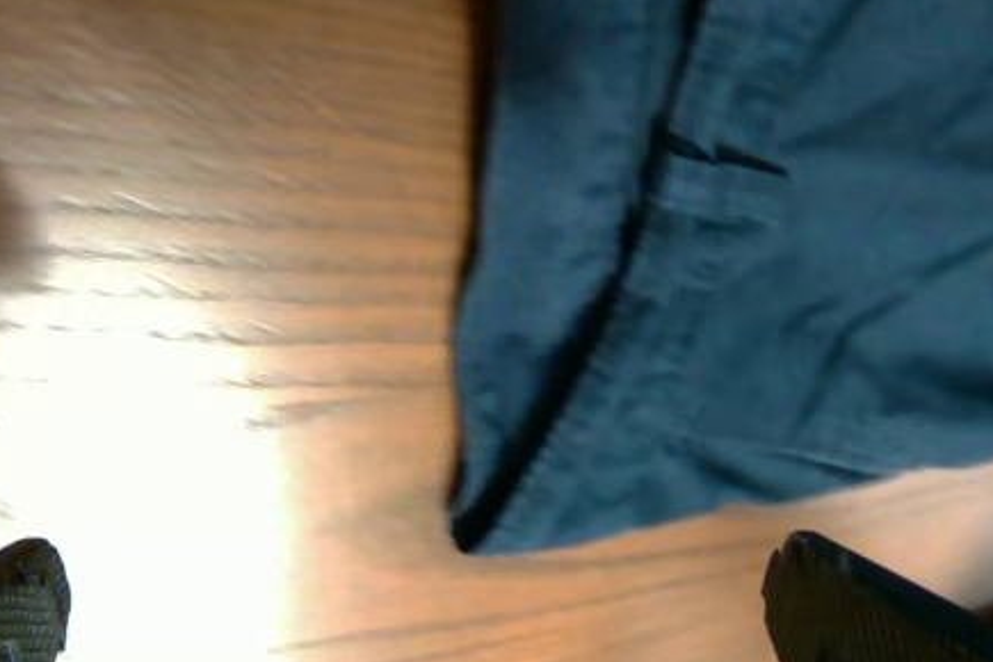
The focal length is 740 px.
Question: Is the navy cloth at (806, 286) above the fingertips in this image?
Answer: yes

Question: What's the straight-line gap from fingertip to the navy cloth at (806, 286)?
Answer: 168 millimeters

